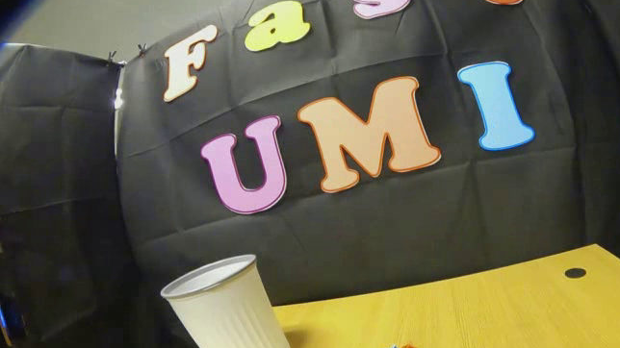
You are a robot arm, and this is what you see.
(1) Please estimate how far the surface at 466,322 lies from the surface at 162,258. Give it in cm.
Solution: About 118.2 centimetres
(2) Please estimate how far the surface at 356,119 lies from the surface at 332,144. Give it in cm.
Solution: About 11.0 centimetres
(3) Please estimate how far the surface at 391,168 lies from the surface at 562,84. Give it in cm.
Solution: About 64.2 centimetres
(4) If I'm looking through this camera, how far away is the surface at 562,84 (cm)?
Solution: About 69.2 centimetres
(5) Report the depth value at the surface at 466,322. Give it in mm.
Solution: About 534 millimetres
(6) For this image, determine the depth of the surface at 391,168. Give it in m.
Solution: About 0.869 metres
